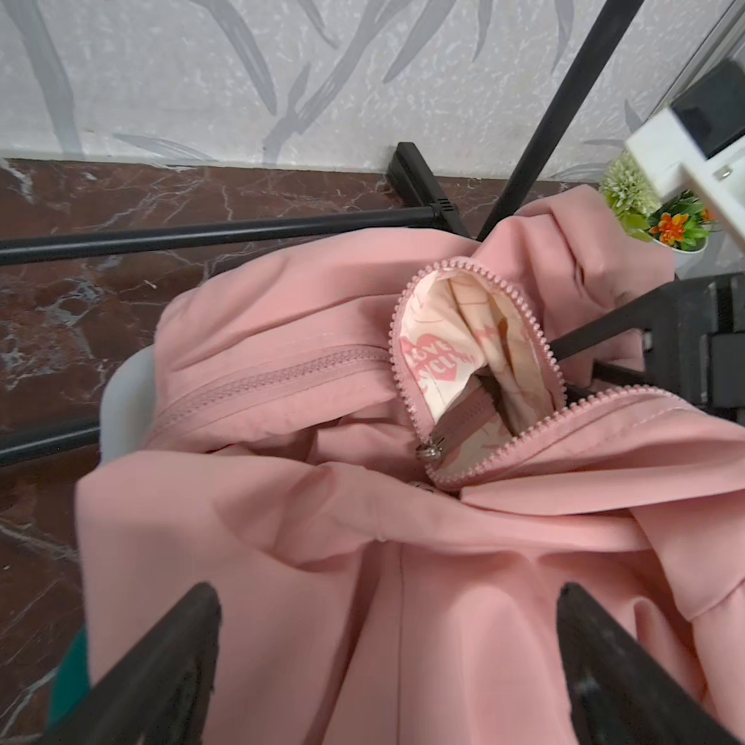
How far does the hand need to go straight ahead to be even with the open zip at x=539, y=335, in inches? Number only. 5
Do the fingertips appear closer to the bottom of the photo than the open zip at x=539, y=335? yes
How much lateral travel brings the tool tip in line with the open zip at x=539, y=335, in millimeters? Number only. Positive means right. 68
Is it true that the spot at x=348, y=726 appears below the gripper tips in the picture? yes
